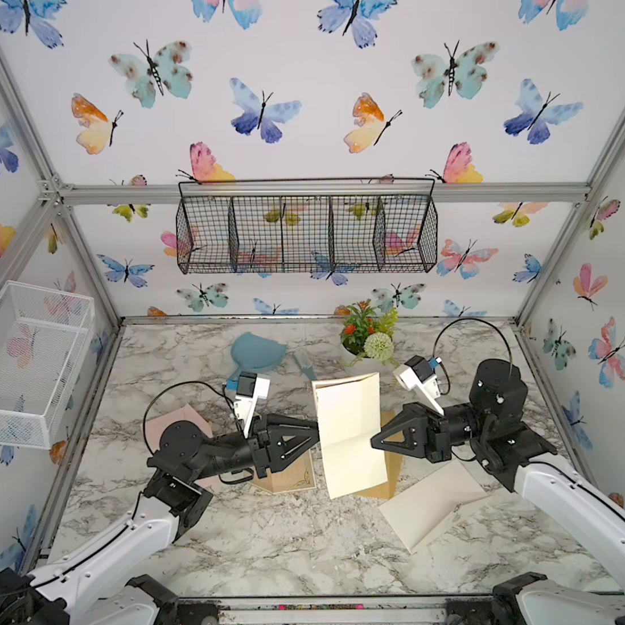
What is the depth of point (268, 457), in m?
0.610
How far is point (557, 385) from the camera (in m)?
1.132
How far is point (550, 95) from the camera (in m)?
0.831
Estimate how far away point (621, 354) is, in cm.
89.4
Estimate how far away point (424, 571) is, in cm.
82.1
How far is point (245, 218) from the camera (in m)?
0.980
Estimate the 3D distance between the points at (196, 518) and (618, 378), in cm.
89.1
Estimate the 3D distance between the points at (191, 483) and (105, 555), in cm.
13.6
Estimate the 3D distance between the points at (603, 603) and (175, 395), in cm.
90.3
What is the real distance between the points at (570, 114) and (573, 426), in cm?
69.7
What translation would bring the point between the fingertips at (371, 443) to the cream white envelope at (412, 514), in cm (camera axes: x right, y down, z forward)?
12.7, 19.2, 24.1
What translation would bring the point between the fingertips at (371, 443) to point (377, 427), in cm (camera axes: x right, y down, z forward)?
0.8, -2.4, -1.0
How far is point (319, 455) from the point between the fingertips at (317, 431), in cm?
4.1
